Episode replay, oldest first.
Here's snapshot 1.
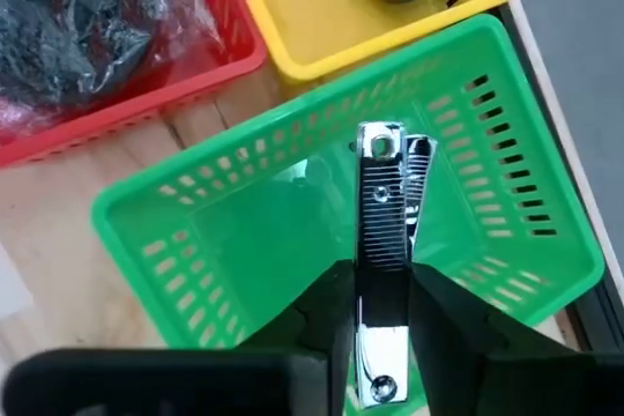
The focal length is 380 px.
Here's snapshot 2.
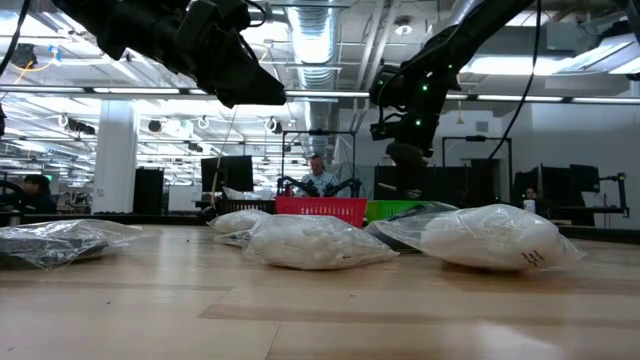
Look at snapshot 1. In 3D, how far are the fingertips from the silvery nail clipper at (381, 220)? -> 20 millimeters in a straight line.
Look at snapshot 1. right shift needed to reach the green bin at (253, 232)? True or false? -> False
